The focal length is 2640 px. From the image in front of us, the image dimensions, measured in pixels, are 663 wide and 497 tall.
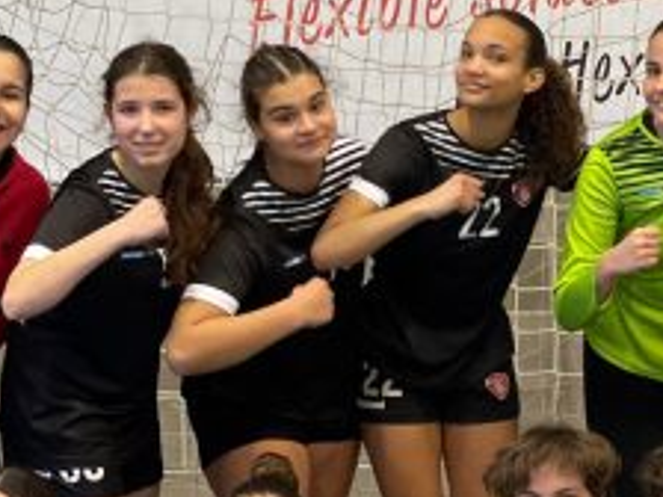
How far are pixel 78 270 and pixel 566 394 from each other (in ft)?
9.19

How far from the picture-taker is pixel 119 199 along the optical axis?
5.45m

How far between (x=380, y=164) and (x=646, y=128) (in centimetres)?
57

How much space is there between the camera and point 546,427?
5160 millimetres

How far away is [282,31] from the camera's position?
744cm

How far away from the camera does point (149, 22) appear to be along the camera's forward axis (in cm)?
737

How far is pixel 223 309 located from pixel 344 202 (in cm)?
36

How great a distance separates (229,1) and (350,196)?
204 centimetres

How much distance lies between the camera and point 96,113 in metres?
7.29

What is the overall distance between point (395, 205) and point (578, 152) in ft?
1.53

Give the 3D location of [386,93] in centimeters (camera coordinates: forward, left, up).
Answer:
(737, -15, 43)

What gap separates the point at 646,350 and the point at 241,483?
0.90 metres

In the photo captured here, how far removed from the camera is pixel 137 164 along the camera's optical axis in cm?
544

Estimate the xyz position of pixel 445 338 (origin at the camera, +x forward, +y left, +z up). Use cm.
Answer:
(563, -24, -19)

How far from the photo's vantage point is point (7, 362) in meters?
5.62

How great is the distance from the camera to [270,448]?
18.3ft

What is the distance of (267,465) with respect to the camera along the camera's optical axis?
5.39 meters

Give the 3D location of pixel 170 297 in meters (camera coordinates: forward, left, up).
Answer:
(5.52, 0.33, -0.10)
